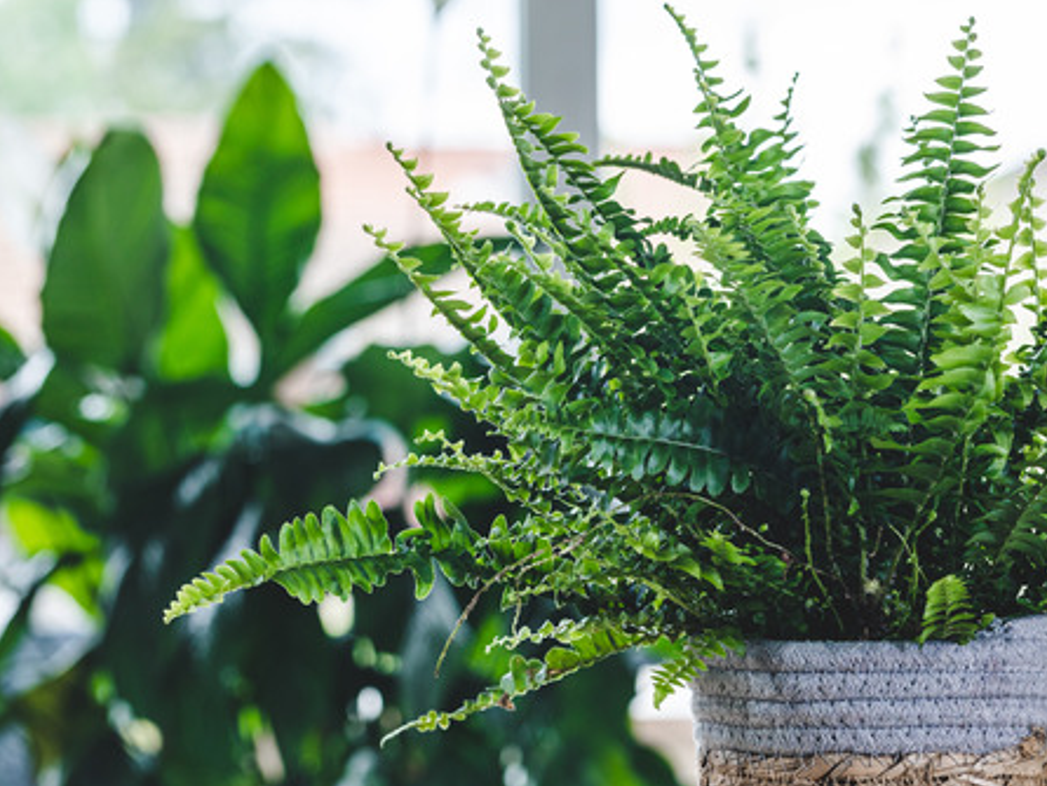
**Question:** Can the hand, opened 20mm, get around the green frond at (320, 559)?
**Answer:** no

